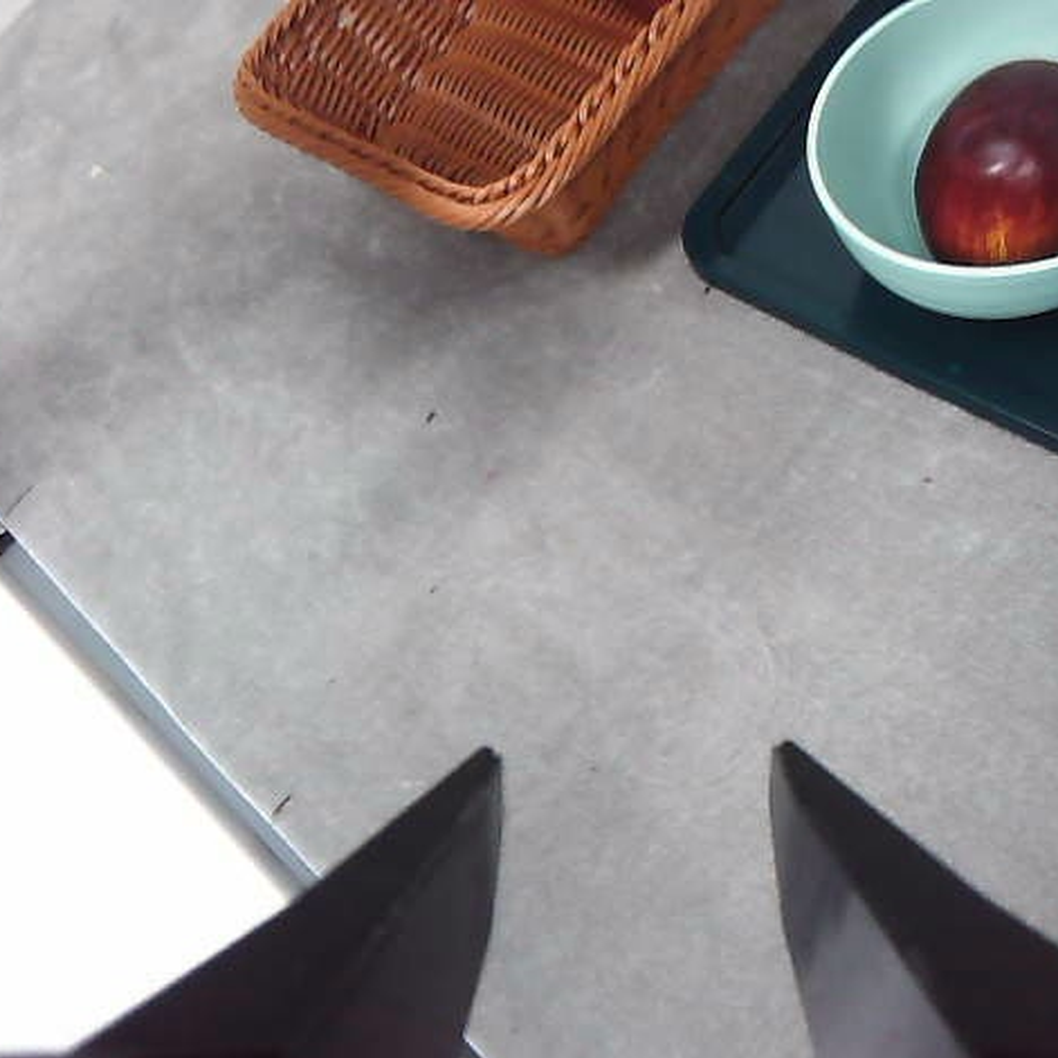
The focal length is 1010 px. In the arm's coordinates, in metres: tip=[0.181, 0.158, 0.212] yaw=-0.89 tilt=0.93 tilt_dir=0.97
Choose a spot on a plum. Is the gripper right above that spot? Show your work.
Plum: at (1016, 165)
Where the gripper would land: (875, 956)
Error right in the image ≈ 0.074 m
Error up in the image ≈ 0.206 m
Image right, in the arm's axes = (cos(yaw), sin(yaw)) = (cos(-0.89), sin(-0.89)) = (0.629, -0.777)
Image up, in the arm's axes = (-sin(yaw), cos(yaw)) = (0.777, 0.629)
Move = error right × image right + error up × image up = 0.074 × (0.629, -0.777) + 0.206 × (0.777, 0.629) = (0.207, 0.072) m
Goal = tip + move = (0.181, 0.158) + (0.207, 0.072) = (0.388, 0.230) m
Length of the move = √(0.207² + 0.072²) = 0.219 m
Lined up (within 0.02 m)? 0.219 ≥ 0.02, so no
